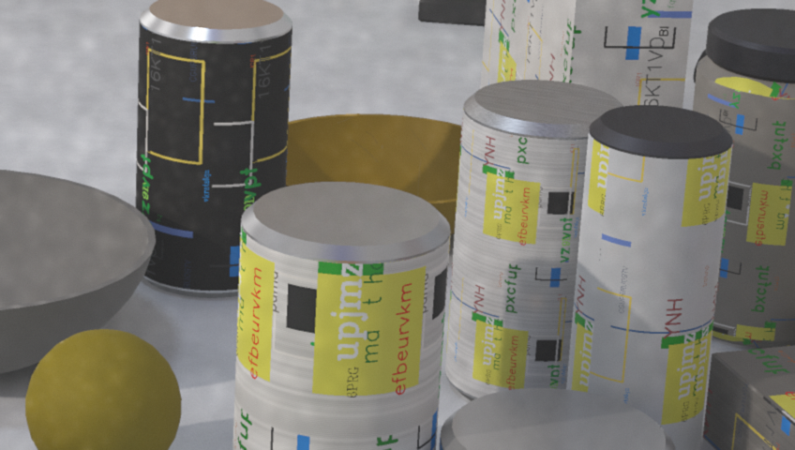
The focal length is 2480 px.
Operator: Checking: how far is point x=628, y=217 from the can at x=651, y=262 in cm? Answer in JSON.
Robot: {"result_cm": 1.9}
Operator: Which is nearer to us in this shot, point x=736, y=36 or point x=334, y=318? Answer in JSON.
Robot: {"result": "point x=334, y=318"}
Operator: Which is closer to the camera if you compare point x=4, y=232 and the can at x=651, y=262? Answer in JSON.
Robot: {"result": "can at x=651, y=262"}
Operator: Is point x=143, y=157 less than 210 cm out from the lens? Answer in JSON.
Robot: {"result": true}
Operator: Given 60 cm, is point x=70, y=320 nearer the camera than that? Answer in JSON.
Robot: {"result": false}
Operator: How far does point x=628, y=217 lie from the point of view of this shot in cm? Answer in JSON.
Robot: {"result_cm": 90.1}
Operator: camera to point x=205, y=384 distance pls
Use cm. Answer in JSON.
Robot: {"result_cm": 99.7}
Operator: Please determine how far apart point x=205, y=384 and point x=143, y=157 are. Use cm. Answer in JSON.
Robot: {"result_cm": 12.6}
